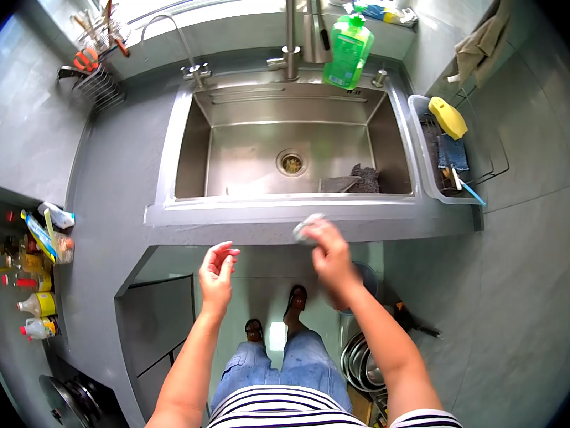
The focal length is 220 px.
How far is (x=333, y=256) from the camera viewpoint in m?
0.402

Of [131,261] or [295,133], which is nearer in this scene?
[131,261]

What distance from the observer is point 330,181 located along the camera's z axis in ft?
2.388

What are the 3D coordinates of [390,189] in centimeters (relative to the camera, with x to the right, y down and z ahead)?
(38.4, -9.3, 73.0)

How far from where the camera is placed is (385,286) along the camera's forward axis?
119.6cm

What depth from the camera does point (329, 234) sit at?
0.419 m

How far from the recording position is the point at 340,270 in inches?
15.36

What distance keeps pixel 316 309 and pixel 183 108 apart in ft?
3.953

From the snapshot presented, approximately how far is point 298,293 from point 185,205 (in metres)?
0.878

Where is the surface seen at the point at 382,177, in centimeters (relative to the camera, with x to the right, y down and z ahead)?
(35.6, -13.6, 74.1)

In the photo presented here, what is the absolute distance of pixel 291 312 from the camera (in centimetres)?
114.9

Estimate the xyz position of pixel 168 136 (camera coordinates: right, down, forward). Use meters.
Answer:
(-0.338, -0.228, 0.546)

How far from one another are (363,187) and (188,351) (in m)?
0.685

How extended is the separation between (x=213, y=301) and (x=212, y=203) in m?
0.241

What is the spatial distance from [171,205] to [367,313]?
1.681ft

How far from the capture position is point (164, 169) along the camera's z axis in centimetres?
52.7

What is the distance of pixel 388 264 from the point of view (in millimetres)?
1160

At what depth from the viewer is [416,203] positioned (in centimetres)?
52.0

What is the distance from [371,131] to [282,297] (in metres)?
1.064
